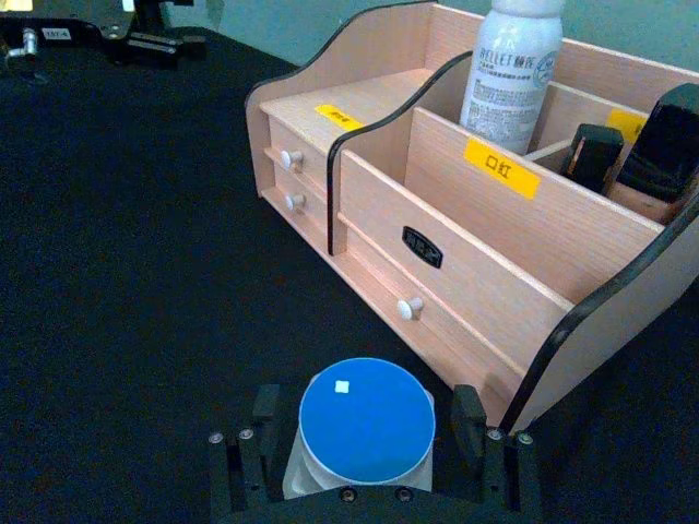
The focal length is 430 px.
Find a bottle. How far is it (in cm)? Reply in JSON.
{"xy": [520, 35], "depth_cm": 21.3}
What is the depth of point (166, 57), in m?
0.341
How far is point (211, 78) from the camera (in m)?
0.615
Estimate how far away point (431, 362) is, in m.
0.247
